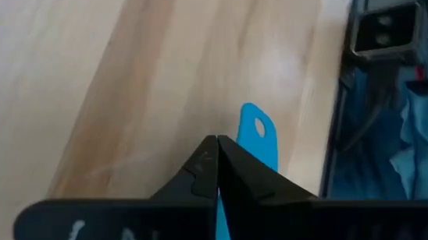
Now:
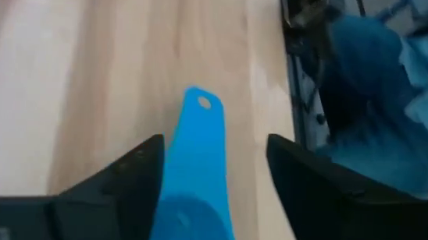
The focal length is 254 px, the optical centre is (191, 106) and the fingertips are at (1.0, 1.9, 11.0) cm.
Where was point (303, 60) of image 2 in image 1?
[349, 96]
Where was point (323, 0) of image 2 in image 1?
[413, 41]
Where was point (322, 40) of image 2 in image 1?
[388, 87]
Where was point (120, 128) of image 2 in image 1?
[158, 136]
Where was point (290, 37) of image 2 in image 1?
[344, 65]
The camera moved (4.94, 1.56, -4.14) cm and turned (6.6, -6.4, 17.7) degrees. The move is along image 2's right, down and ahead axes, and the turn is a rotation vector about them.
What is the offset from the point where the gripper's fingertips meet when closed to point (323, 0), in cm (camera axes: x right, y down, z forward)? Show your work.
Match in image 1: (413, 41)
Lens distortion: small
Without the rotation = (413, 41) rotated by (-6.6, 6.4, -17.7) degrees = (428, -7)
Shift in x = 428 - 323 = 105 px
Pixels from centre = 428 - 191 = 237 px
Depth = (focal length · move right - pixels from centre · move ahead) / shift = (254 · 4.94 - 237 · (-4.14)) / 105 = (1254.76 - (-981.18)) / 105 = 2235.94 / 105 = 21.3 cm
Right of the camera ≈ 11.2 cm
Down from the camera ≈ -9.0 cm
Offset = (right, down, depth) - fingertips = (11.2, -9.0, 21.3) - (1.0, 1.9, 11.0) = (10.2, -10.9, 10.3) cm
If I closed now, would that point be between the fingertips? no
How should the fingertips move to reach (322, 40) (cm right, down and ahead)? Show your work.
Match in image 1: (388, 87)
Lens distortion: small
Without the rotation = (388, 87) rotated by (-6.6, 6.4, -17.7) degrees = (421, 47)
Shift in x = 421 - 322 = 99 px
Pixels from centre = 421 - 191 = 230 px
Depth = (focal length · move right - pixels from centre · move ahead) / shift = (254 · 4.94 - 230 · (-4.14)) / 99 = (1254.76 - (-952.2)) / 99 = 2206.96 / 99 = 22.3 cm
Right of the camera ≈ 11.7 cm
Down from the camera ≈ -5.8 cm
Offset = (right, down, depth) - fingertips = (11.7, -5.8, 22.3) - (1.0, 1.9, 11.0) = (10.7, -7.7, 11.3) cm
If I closed now, would that point be between the fingertips? no
